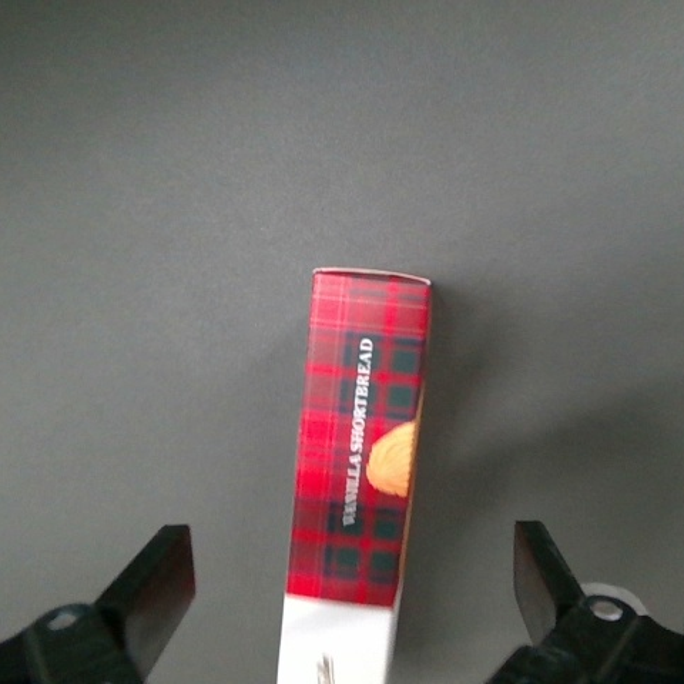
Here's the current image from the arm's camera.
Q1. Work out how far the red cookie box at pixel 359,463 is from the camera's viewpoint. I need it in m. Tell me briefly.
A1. Looks like 0.20 m.

